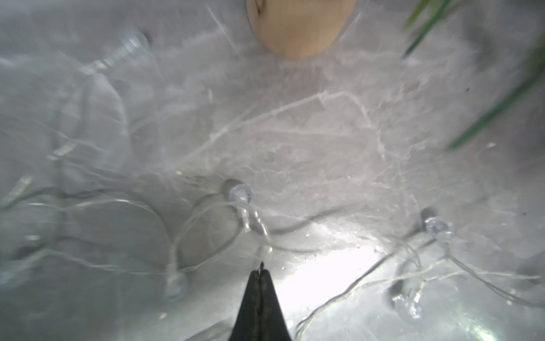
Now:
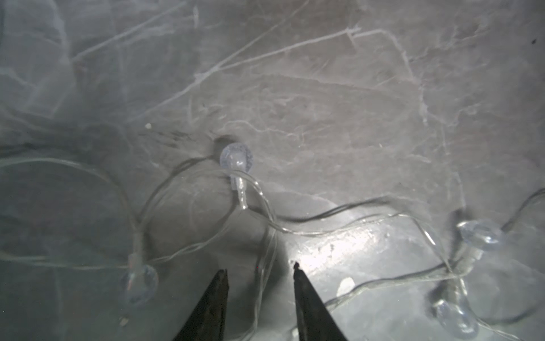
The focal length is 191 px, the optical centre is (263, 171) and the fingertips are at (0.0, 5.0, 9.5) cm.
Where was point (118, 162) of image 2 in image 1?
[159, 199]
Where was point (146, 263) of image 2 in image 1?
[178, 271]
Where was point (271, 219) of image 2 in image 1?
[267, 237]
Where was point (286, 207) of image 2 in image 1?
[279, 226]
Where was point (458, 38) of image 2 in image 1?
[404, 92]
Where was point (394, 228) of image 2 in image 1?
[364, 240]
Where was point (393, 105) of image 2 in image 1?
[357, 146]
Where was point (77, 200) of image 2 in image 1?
[132, 227]
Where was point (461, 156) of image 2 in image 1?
[415, 181]
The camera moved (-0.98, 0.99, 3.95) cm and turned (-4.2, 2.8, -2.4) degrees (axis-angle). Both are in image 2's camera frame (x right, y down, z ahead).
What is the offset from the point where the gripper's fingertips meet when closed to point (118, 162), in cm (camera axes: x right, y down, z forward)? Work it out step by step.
Same point in image 1: (159, 199)
Lens distortion: small
Without the rotation = (159, 199) rotated by (4.2, -2.8, 2.4) degrees = (147, 181)
Parallax in x = 147 - 118 = 29 px
Pixels from centre = 147 - 263 = -116 px
Depth = (focal length · move right - pixels from centre · move ahead) / parallax = (191 · (-0.98) - (-116) · 3.95) / 29 = (-187.18 - (-458.2)) / 29 = 271.02 / 29 = 9.3 cm
Right of the camera = (x - centre x) · depth / focal length = (118 - 263) · 9.3 / 191 = -7.1 cm
Down from the camera = (y - centre y) · depth / focal length = (162 - 171) · 9.3 / 191 = -0.4 cm
Offset = (right, down, depth) - fingertips = (-7.1, -0.4, 9.3) - (0.0, 5.0, 9.5) = (-7.1, -5.4, -0.2) cm
Between the fingers? no
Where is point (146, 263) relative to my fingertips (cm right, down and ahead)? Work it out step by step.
Same point in image 1: (178, 271)
Lens distortion: small
Without the rotation = (178, 271) rotated by (4.2, -2.8, 2.4) degrees = (166, 252)
Parallax in x = 166 - 146 = 20 px
Pixels from centre = 166 - 263 = -97 px
Depth = (focal length · move right - pixels from centre · move ahead) / parallax = (191 · (-0.98) - (-97) · 3.95) / 20 = (-187.18 - (-383.15)) / 20 = 195.97 / 20 = 9.8 cm
Right of the camera ≈ -6.0 cm
Down from the camera ≈ 4.4 cm
Offset = (right, down, depth) - fingertips = (-6.0, 4.4, 9.8) - (0.0, 5.0, 9.5) = (-6.0, -0.6, 0.3) cm
Between the fingers? no
